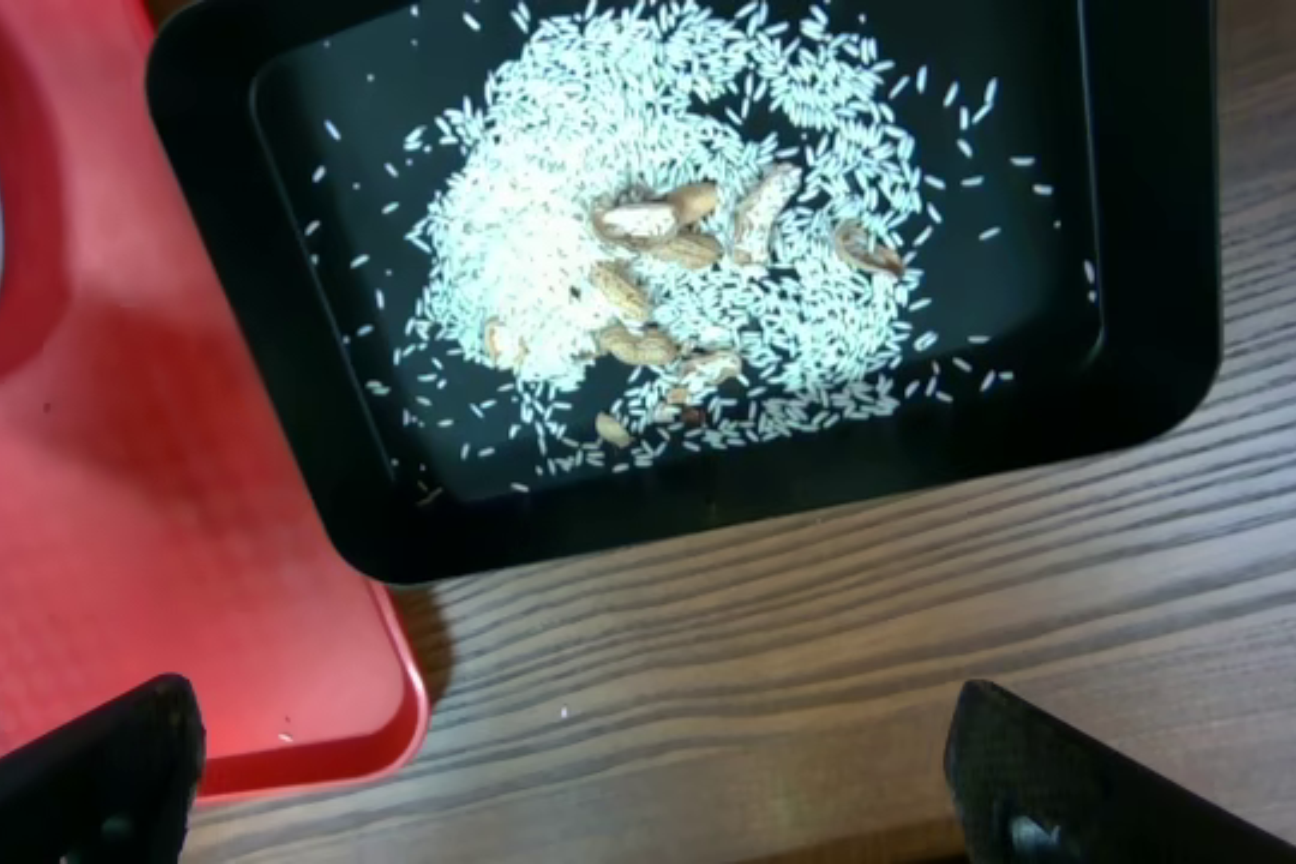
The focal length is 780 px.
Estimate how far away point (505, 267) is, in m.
0.257
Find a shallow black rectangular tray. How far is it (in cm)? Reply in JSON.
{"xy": [1062, 361], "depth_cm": 24.7}
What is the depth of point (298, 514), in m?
0.307
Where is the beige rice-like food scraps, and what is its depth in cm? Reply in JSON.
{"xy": [651, 241], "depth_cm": 24.4}
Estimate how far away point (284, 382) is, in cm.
25.3
